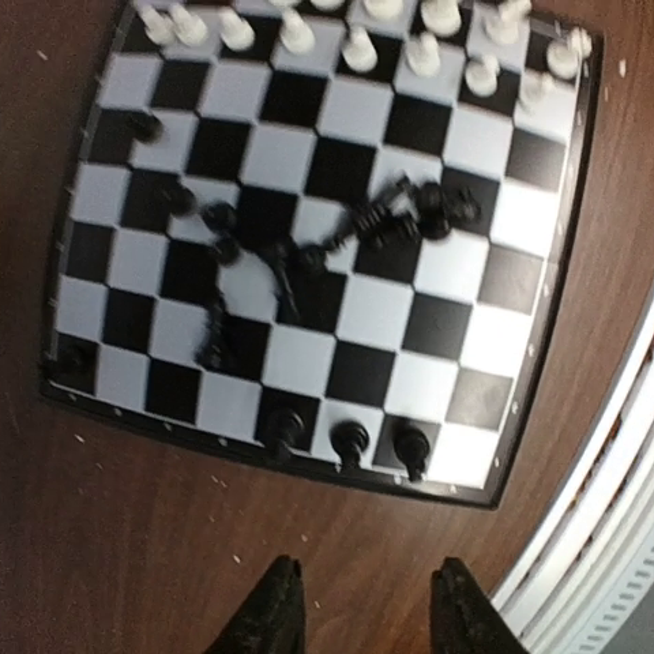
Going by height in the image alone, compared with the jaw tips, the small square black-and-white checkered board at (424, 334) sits higher.
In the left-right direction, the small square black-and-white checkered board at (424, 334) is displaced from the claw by 28 millimetres right.
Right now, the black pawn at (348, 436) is 130 millimetres from the gripper tips.
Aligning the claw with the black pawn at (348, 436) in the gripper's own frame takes 10 millimetres left and 48 millimetres down.
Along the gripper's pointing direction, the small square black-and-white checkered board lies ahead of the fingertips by 143 millimetres.
